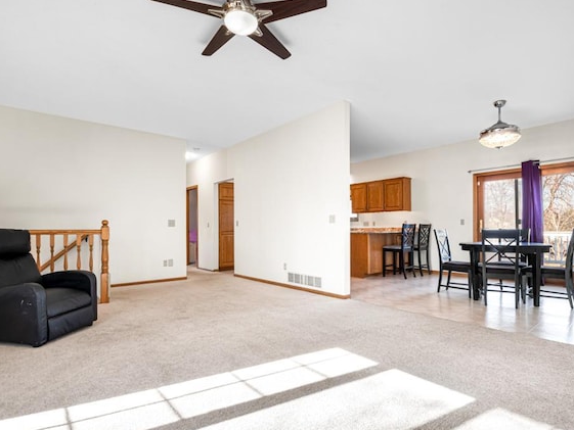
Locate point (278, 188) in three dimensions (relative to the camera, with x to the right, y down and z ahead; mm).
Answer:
(-145, -464, 5745)

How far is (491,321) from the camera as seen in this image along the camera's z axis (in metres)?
3.45

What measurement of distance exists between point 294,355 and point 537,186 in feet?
18.1

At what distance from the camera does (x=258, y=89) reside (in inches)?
167

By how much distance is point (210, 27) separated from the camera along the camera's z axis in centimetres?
294

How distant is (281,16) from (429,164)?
5746 mm

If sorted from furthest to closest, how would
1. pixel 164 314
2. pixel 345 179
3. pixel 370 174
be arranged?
1. pixel 370 174
2. pixel 345 179
3. pixel 164 314

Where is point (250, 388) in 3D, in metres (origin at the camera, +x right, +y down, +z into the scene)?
(-0.22, 1.05, 1.99)

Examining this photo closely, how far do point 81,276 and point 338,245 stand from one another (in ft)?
10.2

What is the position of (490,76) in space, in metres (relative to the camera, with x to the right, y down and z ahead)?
(2.38, -1.63, 3.87)

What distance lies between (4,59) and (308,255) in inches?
172

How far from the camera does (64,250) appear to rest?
4335mm

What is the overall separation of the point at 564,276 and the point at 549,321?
910mm

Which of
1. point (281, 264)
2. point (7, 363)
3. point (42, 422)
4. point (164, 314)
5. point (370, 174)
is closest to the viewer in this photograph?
point (42, 422)

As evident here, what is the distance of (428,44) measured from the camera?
321 centimetres

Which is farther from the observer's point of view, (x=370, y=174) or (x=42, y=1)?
(x=370, y=174)

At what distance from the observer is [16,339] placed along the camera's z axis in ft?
8.96

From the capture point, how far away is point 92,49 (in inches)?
129

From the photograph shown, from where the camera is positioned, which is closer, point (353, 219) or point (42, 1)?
point (42, 1)

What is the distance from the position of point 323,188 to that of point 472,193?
11.6ft

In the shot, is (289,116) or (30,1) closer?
(30,1)

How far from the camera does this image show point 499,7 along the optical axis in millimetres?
2667

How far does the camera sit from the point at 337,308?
3995mm
